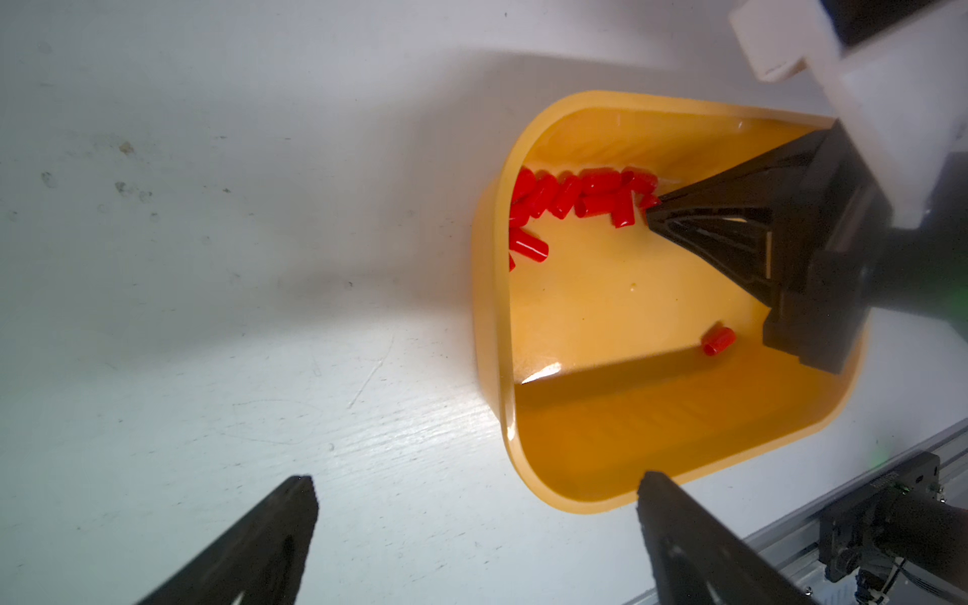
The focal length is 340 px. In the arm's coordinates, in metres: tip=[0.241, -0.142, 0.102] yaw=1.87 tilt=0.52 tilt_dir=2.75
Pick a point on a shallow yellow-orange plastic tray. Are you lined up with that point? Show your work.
Shallow yellow-orange plastic tray: at (610, 398)
Where the gripper would land: (420, 385)
Gap right in the picture: about 0.119 m
Gap up in the picture: about -0.019 m
Picture right, in the arm's axes = (cos(yaw), sin(yaw)) = (cos(1.87), sin(1.87)) = (-0.295, 0.956)
Picture up, in the arm's axes = (-sin(yaw), cos(yaw)) = (-0.956, -0.295)
Move = gap right * picture right + gap up * picture up = 0.119 * (-0.295, 0.956) + (-0.019) * (-0.956, -0.295) = (-0.017, 0.119) m
Goal = tip + move = (0.241, -0.142) + (-0.017, 0.119) = (0.224, -0.023) m
Length of the move = sqrt((-0.017)^2 + 0.119^2) = 0.120 m
Lined up (within 0.02 m)? 0.120 >= 0.02, so no
